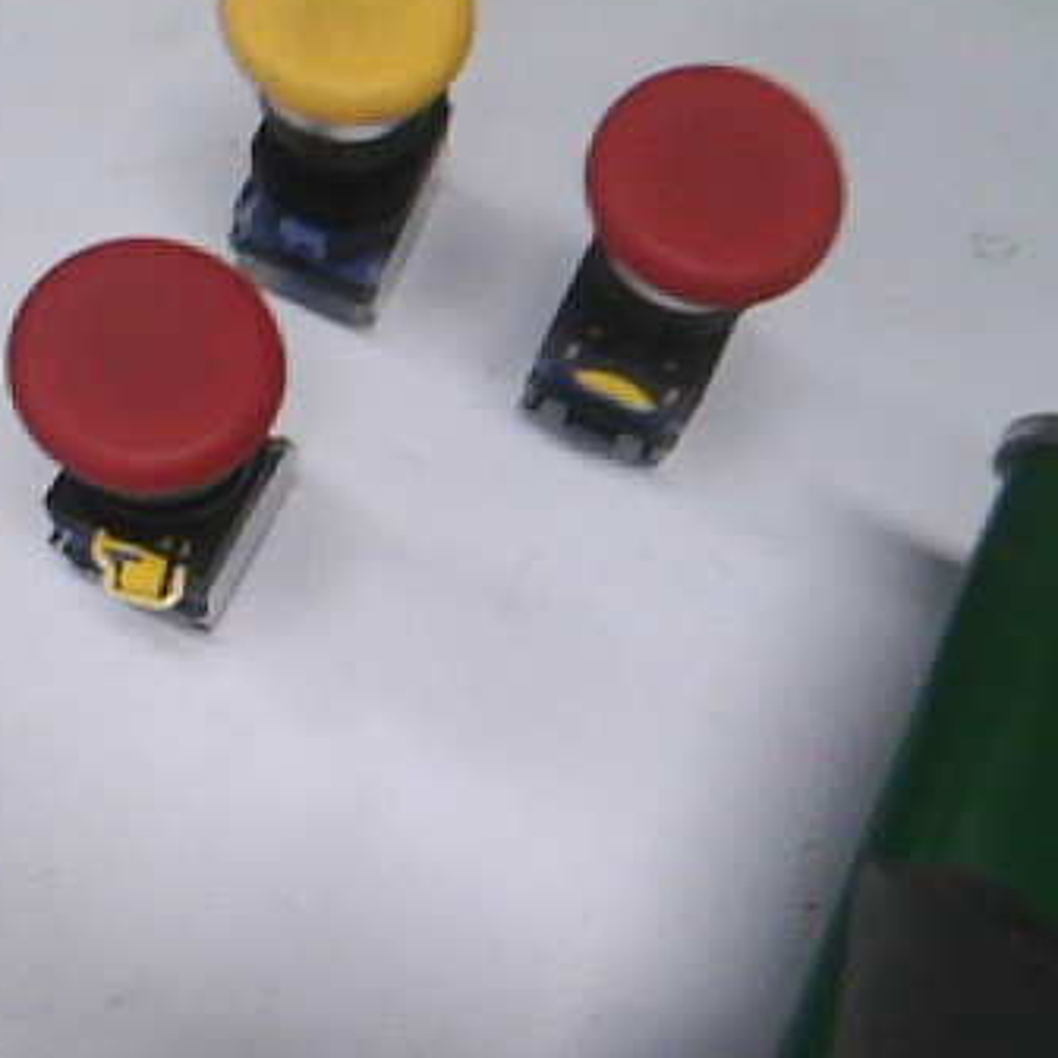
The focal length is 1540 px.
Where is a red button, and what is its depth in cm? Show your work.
Pixel: (143, 347)
Opposite edges: (11, 368), (284, 368)
Span in pixels = 284 - 11 = 273 px
Actual span ≈ 3.7 cm
Distance = focal length × actual span / span in pixels = 1540 × 3.7 / 273 = 20.9 cm
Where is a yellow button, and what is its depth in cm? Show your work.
Pixel: (347, 23)
Opposite edges: (225, 28), (470, 28)
Span in pixels = 470 - 225 = 245 px
Actual span ≈ 3.6 cm
Distance = focal length × actual span / span in pixels = 1540 × 3.6 / 245 = 22.6 cm
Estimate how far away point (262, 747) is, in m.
0.28
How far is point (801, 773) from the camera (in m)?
0.28
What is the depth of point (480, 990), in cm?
26.9
